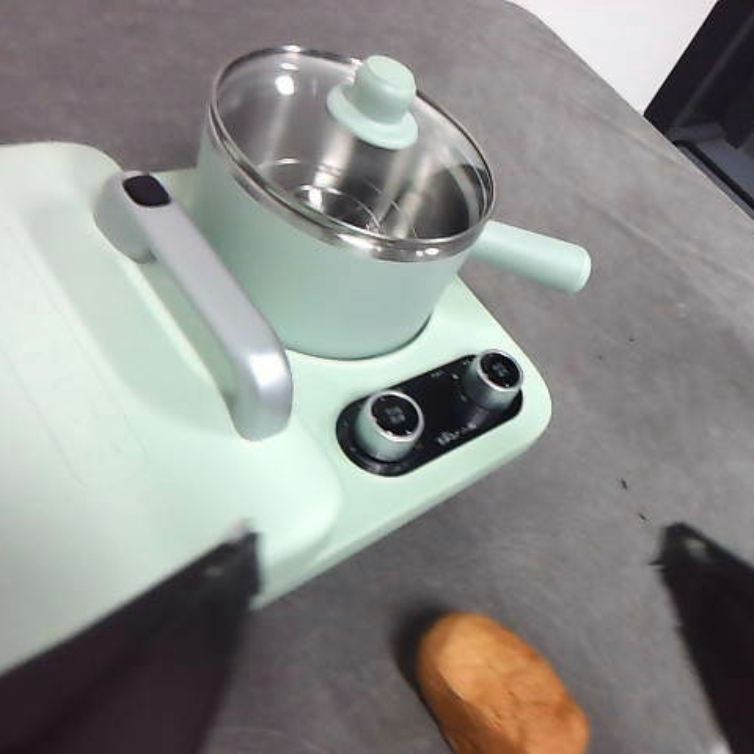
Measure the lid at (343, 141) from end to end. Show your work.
Real span ≈ 15.4 cm
Edge pixels: (223, 69), (481, 224)
Span in pixels = √((481 - 223)² + (224 - 69)²) = 301 px
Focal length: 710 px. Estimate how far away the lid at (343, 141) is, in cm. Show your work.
Depth = focal length · real span / span in pixels = 710 · 15.4 / 301 = 36.3 cm
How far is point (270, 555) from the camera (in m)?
0.285
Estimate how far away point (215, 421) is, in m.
0.305
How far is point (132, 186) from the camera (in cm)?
31.4
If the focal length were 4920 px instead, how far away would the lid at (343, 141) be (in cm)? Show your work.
Depth = focal length · real span / span in pixels = 4920 · 15.4 / 301 = 251.7 cm
